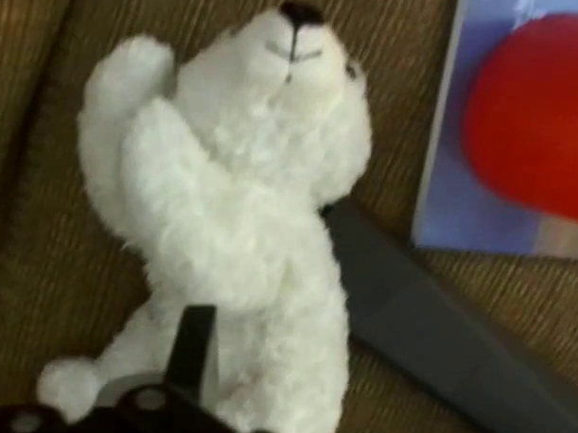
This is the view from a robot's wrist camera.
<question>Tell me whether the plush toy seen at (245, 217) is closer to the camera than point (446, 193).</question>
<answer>yep</answer>
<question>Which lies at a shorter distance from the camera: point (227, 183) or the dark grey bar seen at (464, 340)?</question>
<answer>Point (227, 183), by the look of it.</answer>
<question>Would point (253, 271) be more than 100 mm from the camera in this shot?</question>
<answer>yep</answer>
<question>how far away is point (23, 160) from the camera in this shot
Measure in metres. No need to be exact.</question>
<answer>The depth is 0.29 m.</answer>
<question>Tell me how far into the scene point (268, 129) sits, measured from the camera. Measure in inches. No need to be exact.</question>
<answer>Point (268, 129) sits about 9 in away.</answer>
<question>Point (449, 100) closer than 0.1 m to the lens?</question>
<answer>nope</answer>
